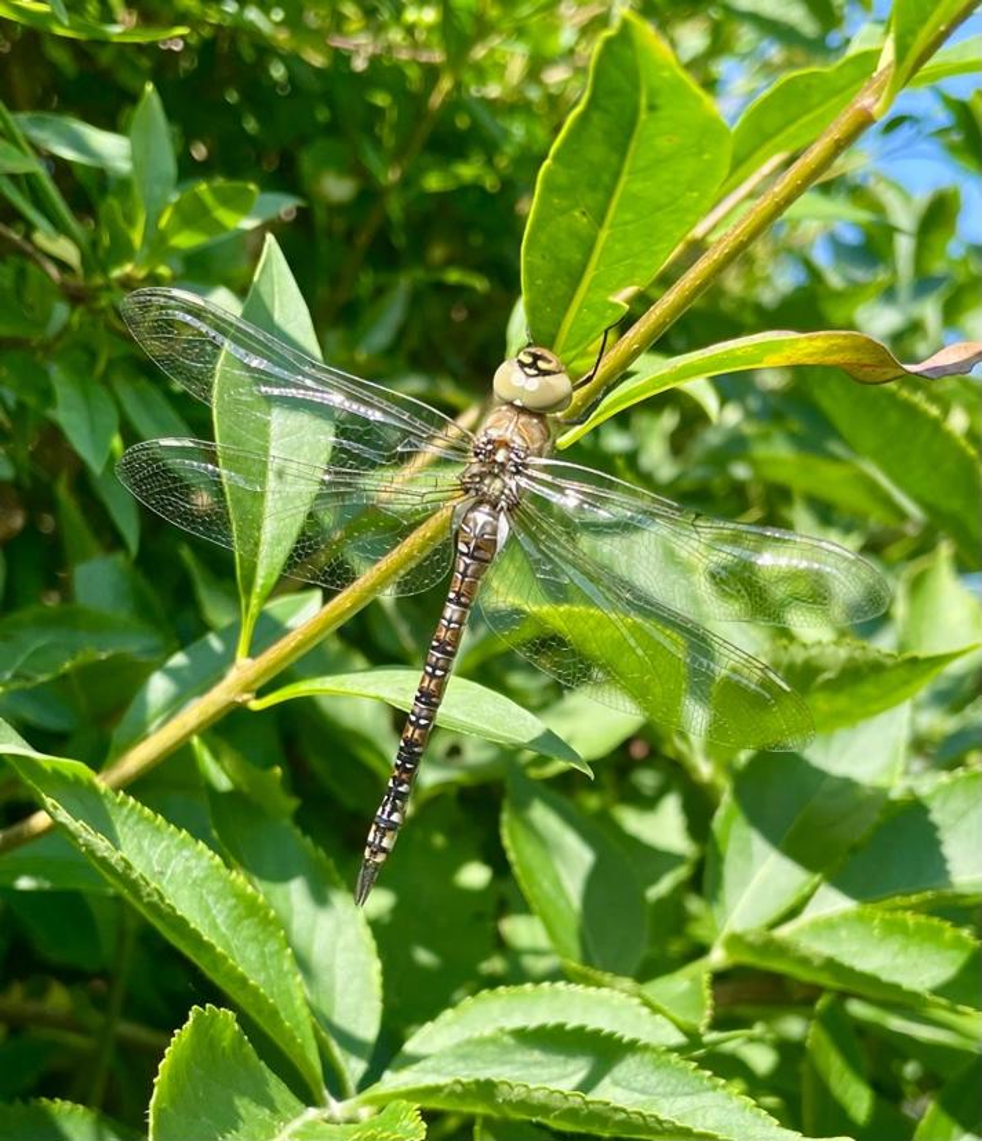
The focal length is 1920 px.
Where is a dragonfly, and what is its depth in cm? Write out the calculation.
Position in the image: (493, 542)
Edges: (123, 316), (807, 708)
Span in the image = sqrt((807 - 123)**2 + (708 - 316)**2) = 788 px
Real span ~ 8.4 cm
Depth = focal length * real span / span in the image = 1920 * 8.4 / 788 = 20.5 cm
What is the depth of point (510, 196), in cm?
26.4
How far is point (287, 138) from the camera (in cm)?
25.2
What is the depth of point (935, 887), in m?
0.198
